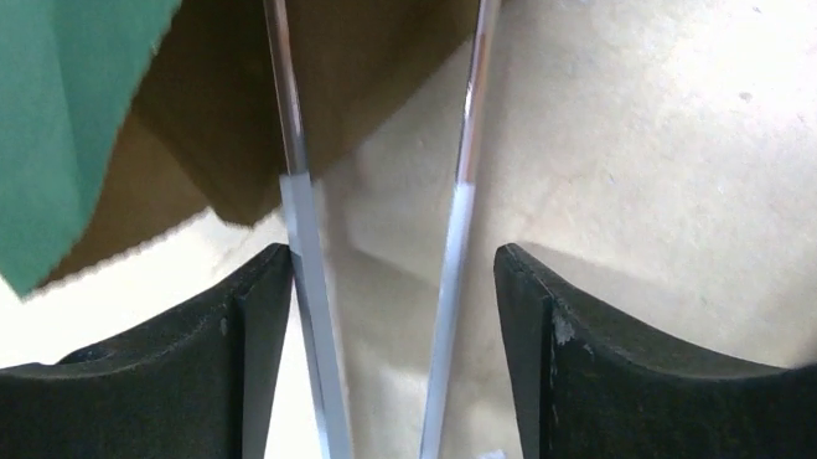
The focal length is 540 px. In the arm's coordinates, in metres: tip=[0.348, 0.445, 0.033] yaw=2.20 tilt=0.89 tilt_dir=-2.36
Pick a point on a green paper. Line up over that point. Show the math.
Green paper: at (11, 135)
Spot straight below the gripper: (402, 249)
Offset right in the image ≈ -0.044 m
Offset up in the image ≈ 0.027 m
Image right, in the arm's axes = (cos(yaw), sin(yaw)) = (cos(2.20), sin(2.20)) = (-0.589, 0.808)
Image up, in the arm's axes = (-sin(yaw), cos(yaw)) = (-0.808, -0.589)
Move = offset right · image right + offset up · image up = -0.044 · (-0.589, 0.808) + 0.027 · (-0.808, -0.589) = (0.004, -0.051) m
Goal = tip + move = (0.348, 0.445) + (0.004, -0.051) = (0.352, 0.394) m
Length of the move = √(0.004² + (-0.051)²) = 0.051 m
Lined up before moving (within 0.02 m)? 0.051 ≥ 0.02, so no
